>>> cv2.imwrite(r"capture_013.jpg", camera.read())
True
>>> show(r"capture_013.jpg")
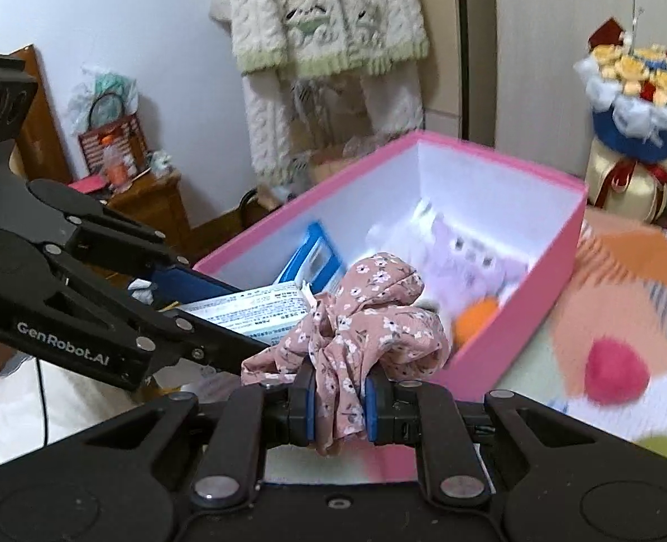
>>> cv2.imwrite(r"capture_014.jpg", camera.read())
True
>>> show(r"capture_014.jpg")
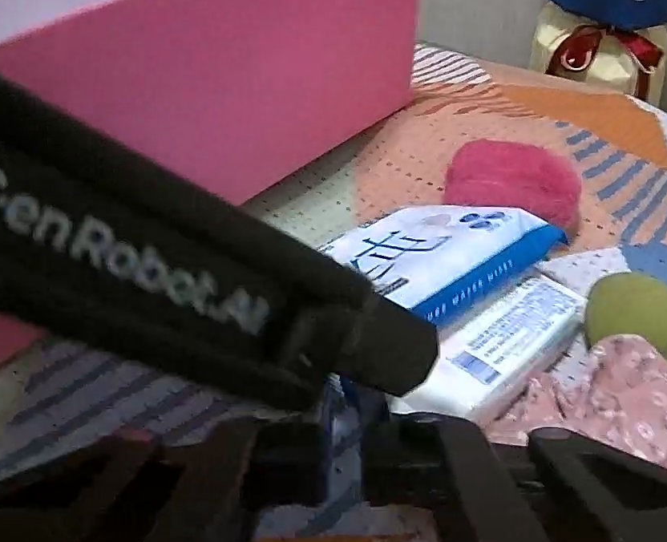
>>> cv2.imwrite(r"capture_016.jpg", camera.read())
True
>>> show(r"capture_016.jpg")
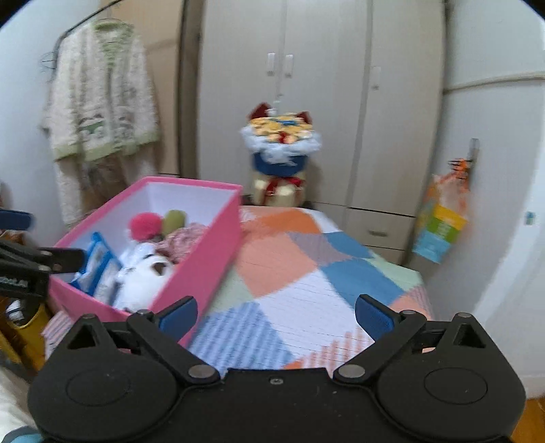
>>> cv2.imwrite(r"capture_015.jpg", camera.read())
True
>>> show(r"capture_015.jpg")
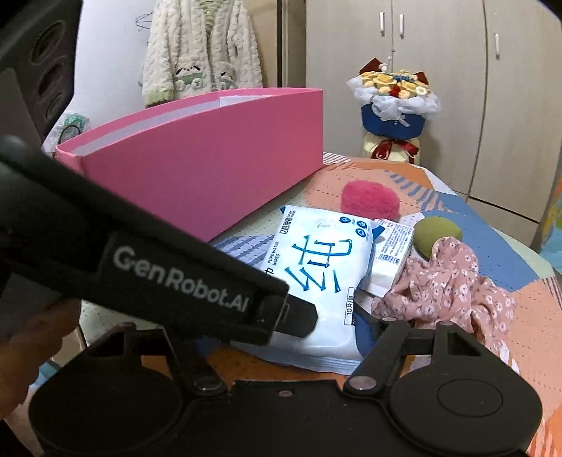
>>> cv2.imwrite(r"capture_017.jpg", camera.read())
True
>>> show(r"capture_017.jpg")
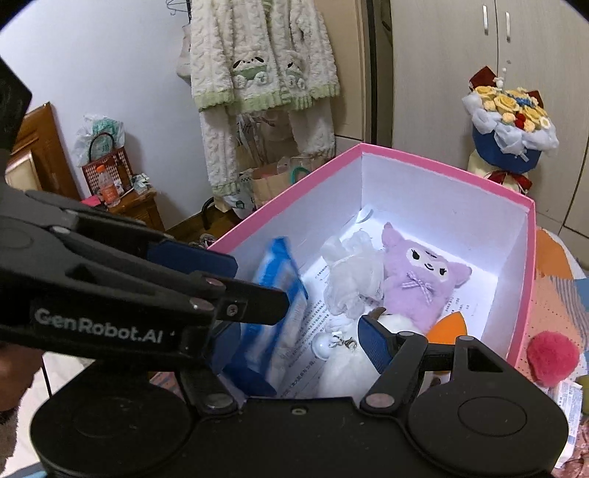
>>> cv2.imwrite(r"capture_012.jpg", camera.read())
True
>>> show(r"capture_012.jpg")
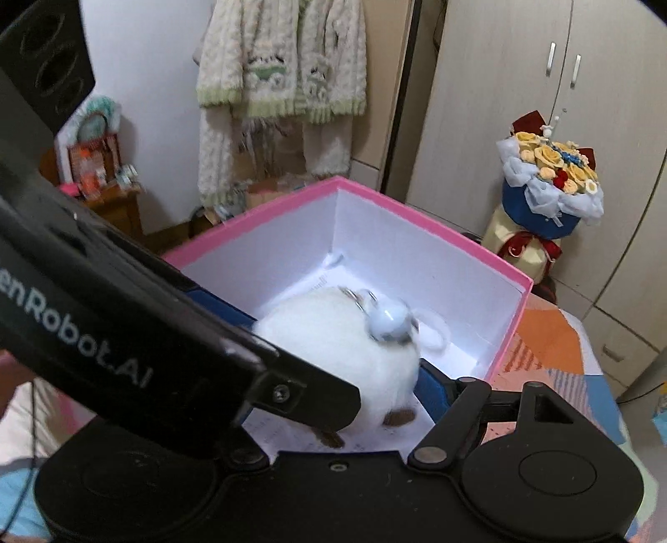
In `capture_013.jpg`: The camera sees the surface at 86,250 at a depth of 6.7 inches.
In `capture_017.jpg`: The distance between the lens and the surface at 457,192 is 9.5 inches.
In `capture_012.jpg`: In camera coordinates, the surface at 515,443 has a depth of 2.2 inches.
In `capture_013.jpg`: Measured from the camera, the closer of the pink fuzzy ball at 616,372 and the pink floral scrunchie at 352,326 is the pink floral scrunchie.
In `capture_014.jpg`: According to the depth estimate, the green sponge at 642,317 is 7.6 inches from the camera.
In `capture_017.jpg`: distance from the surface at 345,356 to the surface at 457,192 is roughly 7.9 inches
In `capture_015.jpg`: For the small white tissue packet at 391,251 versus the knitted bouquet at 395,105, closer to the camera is the small white tissue packet.
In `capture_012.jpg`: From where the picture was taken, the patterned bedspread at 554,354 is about 12.6 inches away.
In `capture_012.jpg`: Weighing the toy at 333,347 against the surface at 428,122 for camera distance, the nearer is the toy at 333,347.
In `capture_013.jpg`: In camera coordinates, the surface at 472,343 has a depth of 8.6 inches.
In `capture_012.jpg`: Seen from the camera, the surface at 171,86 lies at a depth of 39.0 inches.
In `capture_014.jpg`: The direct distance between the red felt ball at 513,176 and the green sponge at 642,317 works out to 3.2 inches.
